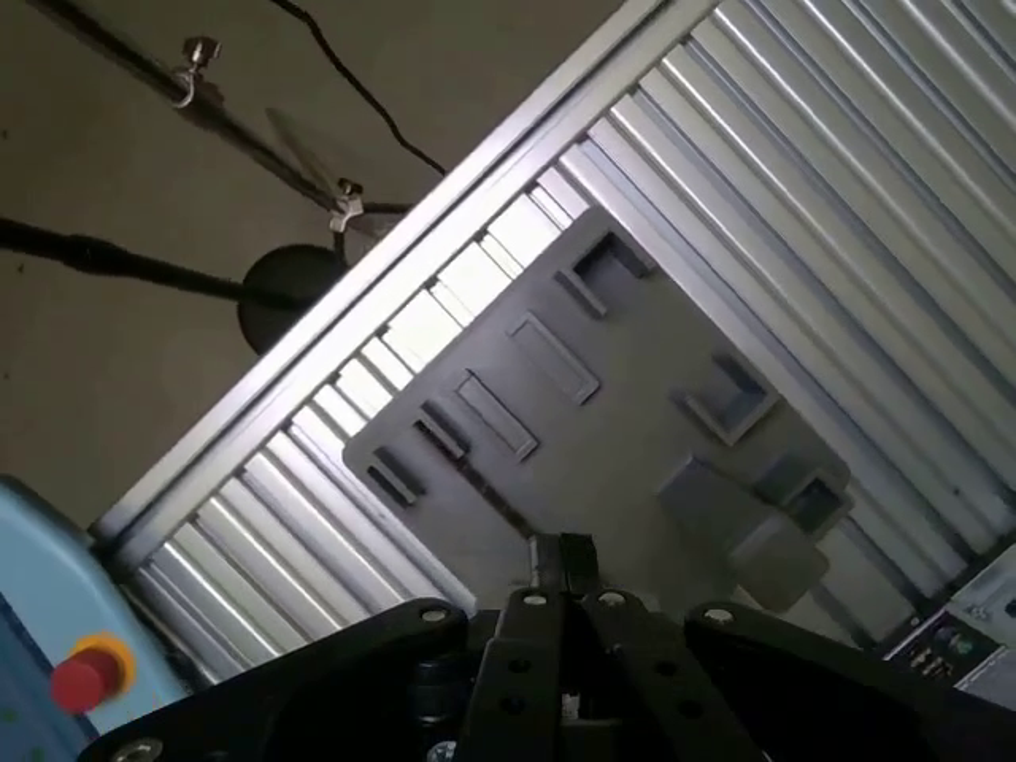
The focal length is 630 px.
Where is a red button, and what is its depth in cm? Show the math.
Pixel: (89, 678)
Edges: (71, 658), (101, 703)
Size in pixels = √((101 - 71)² + (703 - 658)²) = 54 px
Real size ≈ 2.7 cm
Distance from the camera = focal length · real size / size in pixels = 630 · 2.7 / 54 = 31.5 cm
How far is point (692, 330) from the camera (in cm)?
35.2
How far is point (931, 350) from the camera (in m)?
0.36
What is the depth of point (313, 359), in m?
0.36
